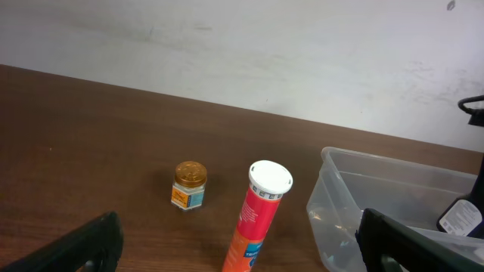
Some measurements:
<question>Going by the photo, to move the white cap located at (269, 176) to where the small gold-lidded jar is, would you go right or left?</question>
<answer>left</answer>
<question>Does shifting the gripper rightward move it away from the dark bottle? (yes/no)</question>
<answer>no</answer>
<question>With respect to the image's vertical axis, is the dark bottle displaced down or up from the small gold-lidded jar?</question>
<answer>down</answer>
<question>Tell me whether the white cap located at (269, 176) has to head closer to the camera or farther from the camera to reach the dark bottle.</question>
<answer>farther</answer>
